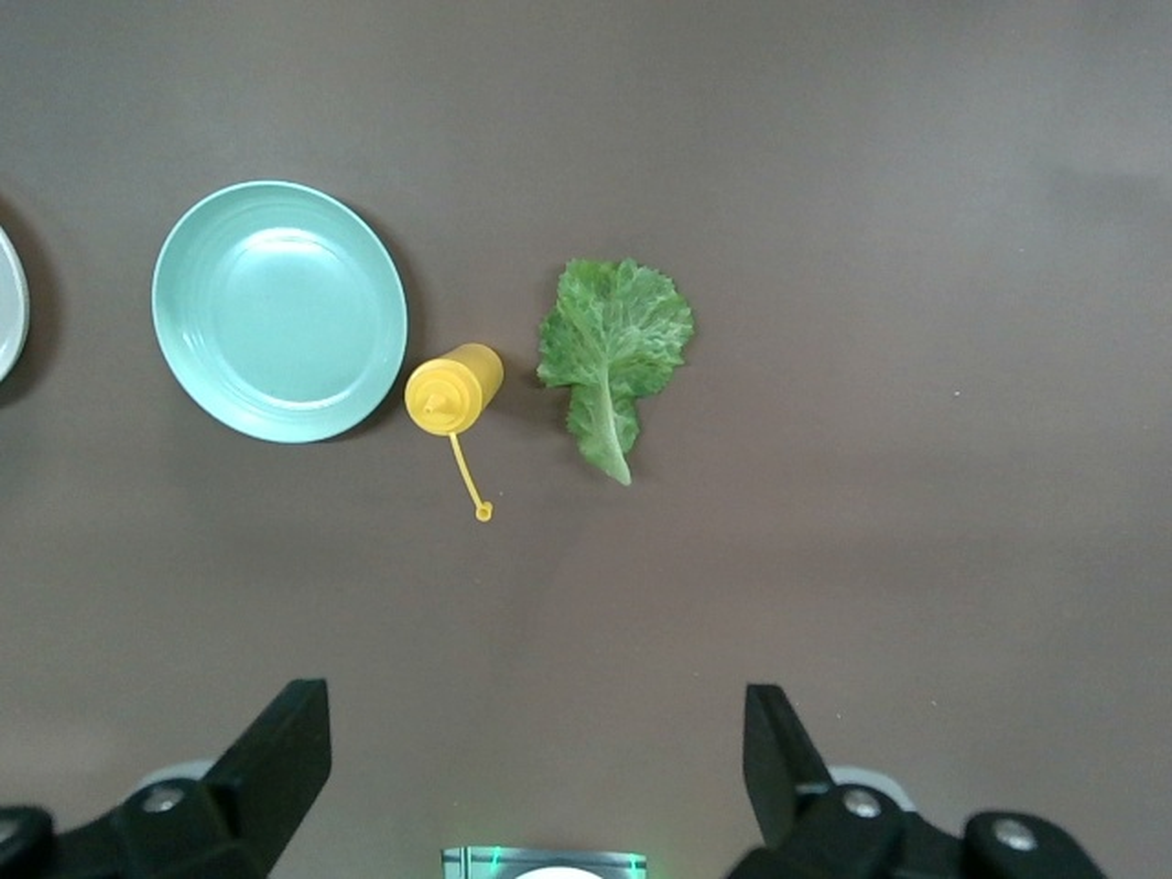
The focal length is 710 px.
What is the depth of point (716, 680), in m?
0.631
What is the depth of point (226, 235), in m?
0.543
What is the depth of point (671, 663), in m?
0.629
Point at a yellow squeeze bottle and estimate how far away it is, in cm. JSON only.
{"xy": [453, 385], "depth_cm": 42.4}
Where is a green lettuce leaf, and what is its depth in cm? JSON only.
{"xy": [616, 330], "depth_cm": 54.8}
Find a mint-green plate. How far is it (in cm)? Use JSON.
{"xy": [279, 303], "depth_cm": 56.0}
